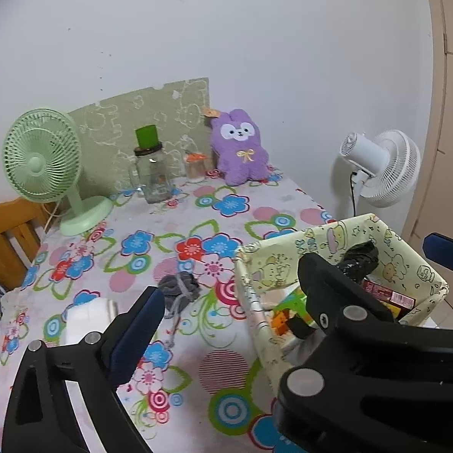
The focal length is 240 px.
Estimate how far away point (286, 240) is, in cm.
26.2
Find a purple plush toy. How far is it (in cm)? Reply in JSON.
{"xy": [234, 138], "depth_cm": 57.5}
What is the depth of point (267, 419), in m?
0.18
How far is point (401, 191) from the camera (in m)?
0.63
